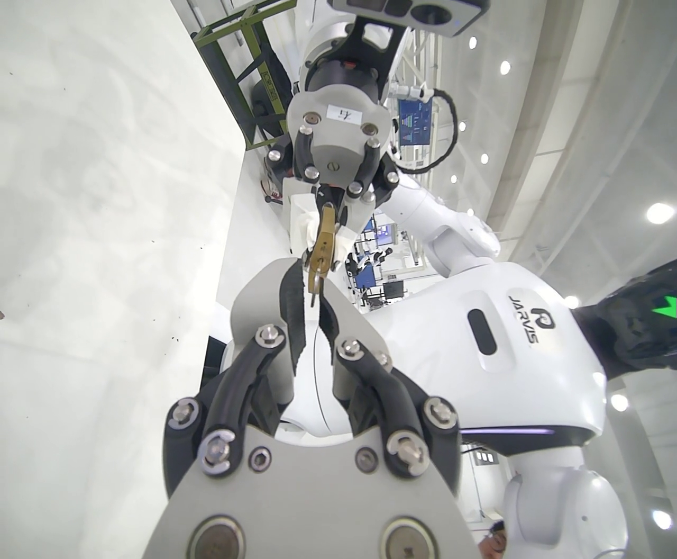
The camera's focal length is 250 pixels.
In terms of distance from the camera, does pixel (179, 113) exceed pixel (400, 381)? Yes.
Distance of pixel (126, 466) from the lens (cm)? Tell me briefly. Roughly 23.1 centimeters.
Estimate, in the real 3D scene, the distance from pixel (475, 74) to pixel (437, 219). Report lengths in cm. Answer in a sentence. It's about 553.0 centimeters.
